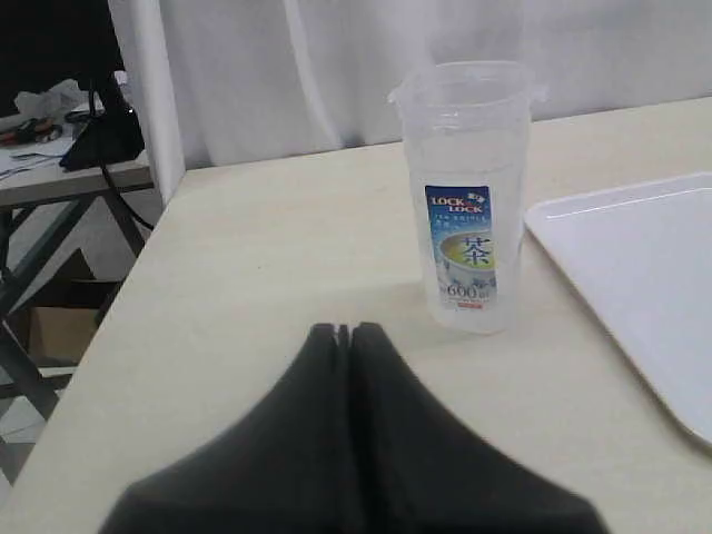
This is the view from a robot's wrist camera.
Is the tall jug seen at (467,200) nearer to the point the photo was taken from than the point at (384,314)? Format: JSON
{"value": true}
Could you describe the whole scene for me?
A clear plastic container with a blue Lock & Lock label stands on a pale tabletop, with a white tray lying to its right. Dark gripper fingers reach in from the bottom of the view. Behind the table hangs a whitish curtain or sheet, and on the left there is another, cluttered table with dark legs.
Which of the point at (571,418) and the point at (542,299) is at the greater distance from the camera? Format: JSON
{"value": "point at (542,299)"}
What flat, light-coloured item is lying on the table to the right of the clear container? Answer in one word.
Tray
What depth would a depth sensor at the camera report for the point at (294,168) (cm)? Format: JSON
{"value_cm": 65.6}
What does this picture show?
It shows a robot gripper facing a light-coloured table that holds a clear, labelled plastic container and a white tray.
